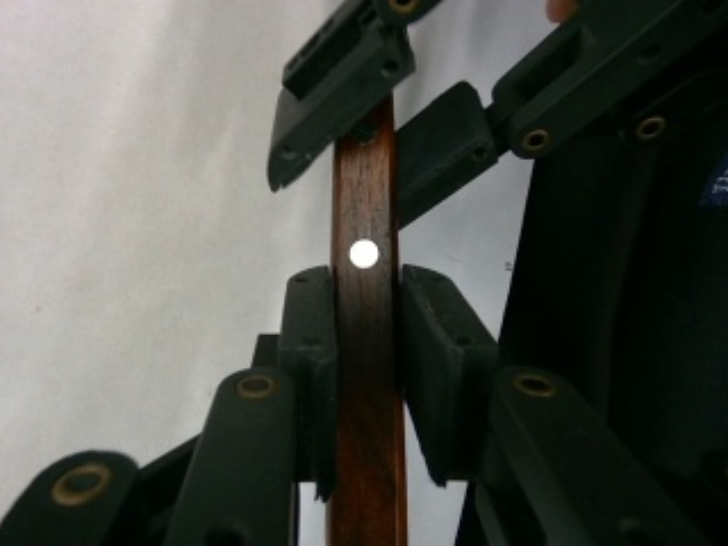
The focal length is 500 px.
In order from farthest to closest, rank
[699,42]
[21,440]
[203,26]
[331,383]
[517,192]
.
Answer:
[517,192]
[203,26]
[21,440]
[699,42]
[331,383]

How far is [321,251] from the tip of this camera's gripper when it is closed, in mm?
50

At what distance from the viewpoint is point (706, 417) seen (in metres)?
0.208

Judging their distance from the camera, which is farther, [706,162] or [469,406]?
[706,162]

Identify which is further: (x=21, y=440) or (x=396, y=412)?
(x=21, y=440)

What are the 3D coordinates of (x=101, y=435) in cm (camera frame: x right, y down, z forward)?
(-7.7, 4.8, 13.9)

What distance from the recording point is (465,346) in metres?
0.068

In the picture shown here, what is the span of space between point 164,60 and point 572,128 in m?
0.122

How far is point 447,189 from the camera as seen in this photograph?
0.114m

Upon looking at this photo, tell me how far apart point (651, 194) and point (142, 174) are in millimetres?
220

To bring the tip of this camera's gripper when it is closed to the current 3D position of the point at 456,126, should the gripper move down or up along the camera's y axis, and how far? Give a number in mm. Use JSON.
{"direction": "up", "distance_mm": 40}

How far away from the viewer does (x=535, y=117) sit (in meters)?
0.105

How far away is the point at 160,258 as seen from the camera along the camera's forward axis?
147 millimetres

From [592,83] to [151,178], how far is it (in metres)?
0.121

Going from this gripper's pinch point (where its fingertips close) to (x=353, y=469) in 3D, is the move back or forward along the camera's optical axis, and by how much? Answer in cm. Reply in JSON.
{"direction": "back", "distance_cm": 3.2}

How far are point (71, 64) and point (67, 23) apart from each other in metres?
0.013

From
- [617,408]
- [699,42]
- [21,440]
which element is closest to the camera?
[699,42]

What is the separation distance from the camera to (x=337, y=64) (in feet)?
0.290

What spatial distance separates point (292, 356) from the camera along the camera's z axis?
0.067m

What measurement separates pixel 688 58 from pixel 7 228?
17.3 cm

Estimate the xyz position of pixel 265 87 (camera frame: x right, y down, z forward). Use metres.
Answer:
(-0.033, -0.061, 0.159)

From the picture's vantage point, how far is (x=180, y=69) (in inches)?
6.03

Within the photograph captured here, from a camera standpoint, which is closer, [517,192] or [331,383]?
[331,383]

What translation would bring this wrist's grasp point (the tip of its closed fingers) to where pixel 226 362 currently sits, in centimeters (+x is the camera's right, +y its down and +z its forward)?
(-4.3, 2.0, 3.5)

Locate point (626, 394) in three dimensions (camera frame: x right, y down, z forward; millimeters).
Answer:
(115, 54, 226)

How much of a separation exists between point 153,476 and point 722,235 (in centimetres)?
24.0

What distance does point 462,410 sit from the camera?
6.9cm
